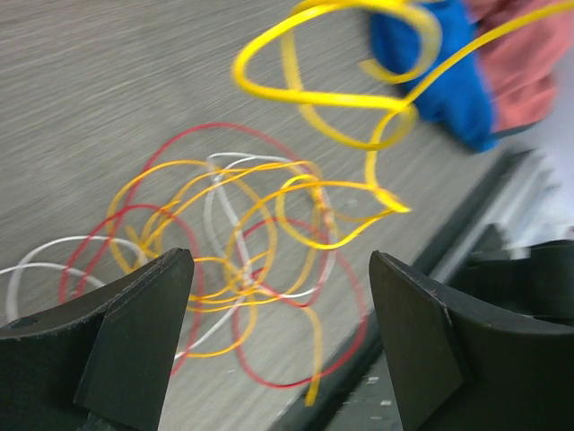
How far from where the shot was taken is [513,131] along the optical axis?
45.1cm

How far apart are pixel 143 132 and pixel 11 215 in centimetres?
10.0

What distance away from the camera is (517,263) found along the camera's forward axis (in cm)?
36.4

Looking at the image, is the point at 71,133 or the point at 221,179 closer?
the point at 71,133

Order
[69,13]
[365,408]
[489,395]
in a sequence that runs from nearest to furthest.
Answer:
[489,395] → [69,13] → [365,408]

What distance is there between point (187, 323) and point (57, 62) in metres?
0.203

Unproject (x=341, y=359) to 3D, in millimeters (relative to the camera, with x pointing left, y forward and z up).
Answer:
(-49, 321, -130)

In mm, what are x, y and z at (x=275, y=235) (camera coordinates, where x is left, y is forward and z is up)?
(10, 306, -16)

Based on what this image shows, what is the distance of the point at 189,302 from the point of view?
0.259 metres

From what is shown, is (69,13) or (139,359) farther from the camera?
(69,13)

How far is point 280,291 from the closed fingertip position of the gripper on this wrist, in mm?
157

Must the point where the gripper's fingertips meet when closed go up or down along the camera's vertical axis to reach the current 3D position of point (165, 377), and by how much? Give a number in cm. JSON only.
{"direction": "down", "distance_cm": 3.6}

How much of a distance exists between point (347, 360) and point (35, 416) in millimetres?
299

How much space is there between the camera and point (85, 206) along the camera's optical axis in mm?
234

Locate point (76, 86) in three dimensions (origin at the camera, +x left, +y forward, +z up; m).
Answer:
(0.147, 0.243, 0.091)

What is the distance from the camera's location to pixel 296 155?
33.1cm

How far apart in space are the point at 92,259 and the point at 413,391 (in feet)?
0.698

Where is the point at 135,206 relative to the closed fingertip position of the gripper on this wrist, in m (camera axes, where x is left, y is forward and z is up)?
(0.105, 0.100, 0.026)

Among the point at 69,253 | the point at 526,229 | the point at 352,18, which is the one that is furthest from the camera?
the point at 526,229

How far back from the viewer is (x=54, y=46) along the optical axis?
240mm

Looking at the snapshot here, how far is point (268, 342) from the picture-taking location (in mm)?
287

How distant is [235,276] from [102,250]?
0.098 m

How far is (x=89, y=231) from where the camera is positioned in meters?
0.233

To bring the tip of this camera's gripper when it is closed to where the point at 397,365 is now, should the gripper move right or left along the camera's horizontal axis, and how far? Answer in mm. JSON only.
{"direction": "right", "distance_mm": 39}

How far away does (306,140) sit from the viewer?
33.9 cm

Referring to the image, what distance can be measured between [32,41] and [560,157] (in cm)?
70.6

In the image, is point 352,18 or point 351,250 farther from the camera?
point 352,18
